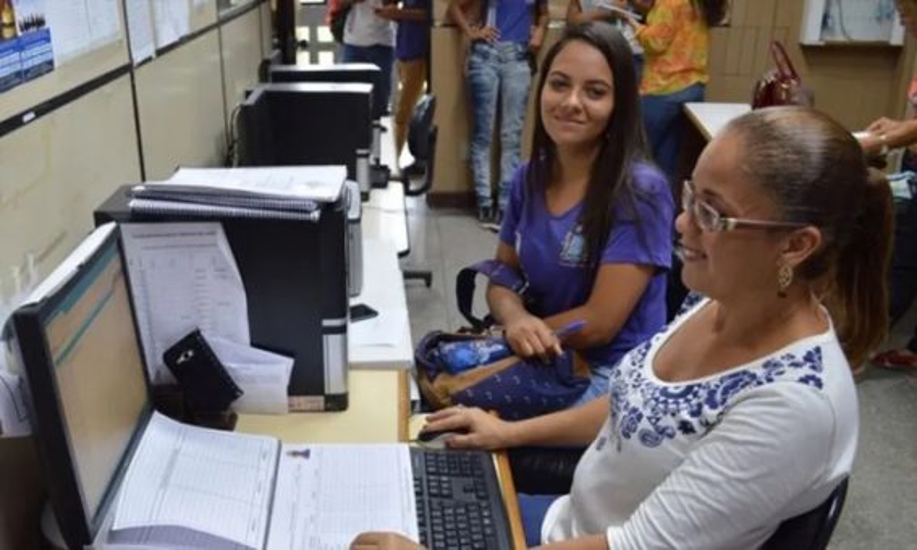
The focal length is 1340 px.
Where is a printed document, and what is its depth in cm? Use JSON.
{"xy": [261, 181], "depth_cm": 202.5}
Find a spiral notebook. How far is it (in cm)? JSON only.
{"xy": [243, 191], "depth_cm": 193.9}
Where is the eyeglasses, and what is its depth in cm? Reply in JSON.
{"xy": [720, 219], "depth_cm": 169.1}
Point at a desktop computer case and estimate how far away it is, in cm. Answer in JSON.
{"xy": [285, 293], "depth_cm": 199.0}
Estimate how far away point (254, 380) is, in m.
2.048
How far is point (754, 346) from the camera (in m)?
1.724
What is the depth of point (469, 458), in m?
2.003
